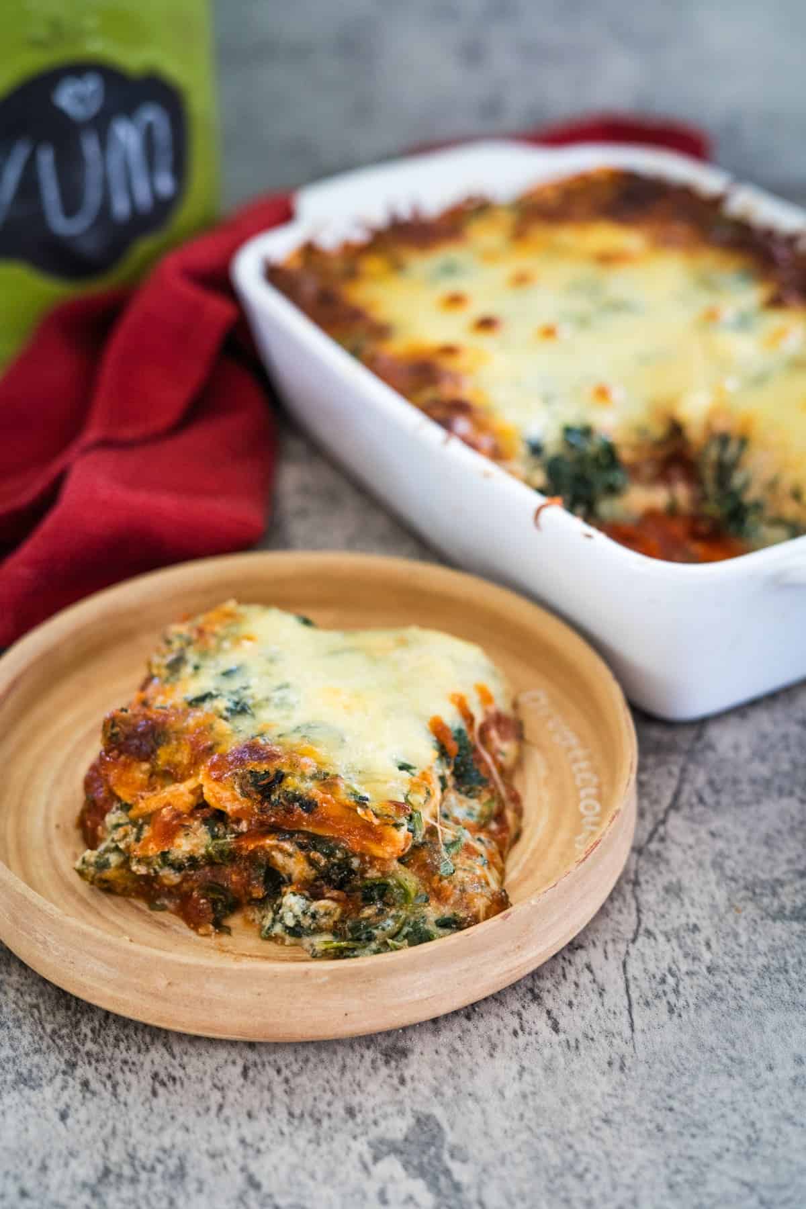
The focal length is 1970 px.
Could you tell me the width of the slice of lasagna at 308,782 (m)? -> 0.105 m
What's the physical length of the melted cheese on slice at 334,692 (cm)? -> 9.1 cm
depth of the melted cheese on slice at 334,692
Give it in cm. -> 49.6 cm
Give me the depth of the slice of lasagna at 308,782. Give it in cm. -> 46.5 cm
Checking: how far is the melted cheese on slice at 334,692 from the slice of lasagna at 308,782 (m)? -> 0.037 m
